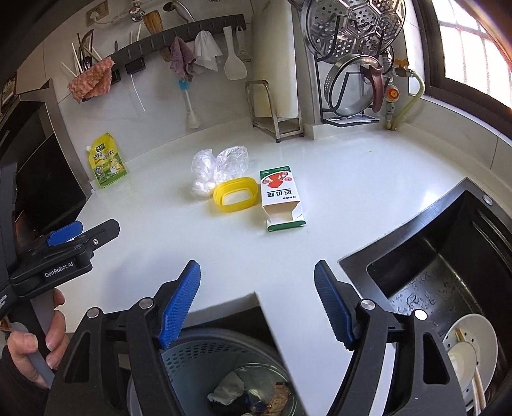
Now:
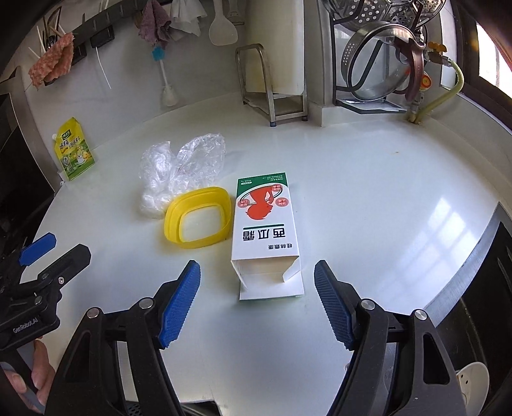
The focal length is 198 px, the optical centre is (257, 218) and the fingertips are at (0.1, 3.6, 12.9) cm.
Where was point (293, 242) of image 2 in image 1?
[296, 195]
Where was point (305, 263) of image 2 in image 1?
[304, 210]
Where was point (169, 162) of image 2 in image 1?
[213, 162]
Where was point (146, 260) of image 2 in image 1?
[199, 222]
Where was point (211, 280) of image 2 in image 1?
[247, 225]
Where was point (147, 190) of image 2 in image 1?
[198, 179]
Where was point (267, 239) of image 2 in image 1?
[281, 195]
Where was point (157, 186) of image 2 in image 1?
[206, 176]
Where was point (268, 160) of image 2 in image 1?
[277, 163]
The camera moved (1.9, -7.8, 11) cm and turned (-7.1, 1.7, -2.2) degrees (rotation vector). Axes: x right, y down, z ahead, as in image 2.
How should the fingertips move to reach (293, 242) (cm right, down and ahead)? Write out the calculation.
Match in image 1: (296, 195)
Lens distortion: small
With the camera's turn undone = (296, 195) rotated by (7.1, -1.7, 2.2) degrees = (292, 171)
Parallax in y = 171 - 242 = -71 px
Pixels from centre = 171 - 218 = -47 px
Depth = (focal length * move down - pixels from centre * move ahead) / parallax = (198 * (-7.8) - (-47) * 11) / (-71) = (-1544.4 - (-517)) / (-71) = -1027.4 / (-71) = 14.5 cm
Right of the camera = (x - centre x) * depth / focal length = (293 - 257) * 14.5 / 198 = 2.6 cm
Down from the camera = (y - centre y) * depth / focal length = (242 - 218) * 14.5 / 198 = 1.8 cm
Offset = (right, down, depth) - fingertips = (2.6, 1.8, 14.5) - (0.1, 3.6, 12.9) = (2.5, -1.8, 1.6) cm
Between the fingers? no
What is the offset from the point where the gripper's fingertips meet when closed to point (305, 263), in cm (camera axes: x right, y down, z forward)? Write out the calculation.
Match in image 1: (304, 210)
Lens distortion: small
With the camera's turn undone = (304, 210) rotated by (7.1, -1.7, 2.2) degrees = (299, 187)
Parallax in y = 187 - 263 = -76 px
Pixels from centre = 187 - 218 = -31 px
Depth = (focal length * move down - pixels from centre * move ahead) / parallax = (198 * (-7.8) - (-31) * 11) / (-76) = (-1544.4 - (-341)) / (-76) = -1203.4 / (-76) = 15.8 cm
Right of the camera ~ 4.0 cm
Down from the camera ~ 3.7 cm
Offset = (right, down, depth) - fingertips = (4.0, 3.7, 15.8) - (0.1, 3.6, 12.9) = (3.9, 0.1, 2.9) cm
Between the fingers? no
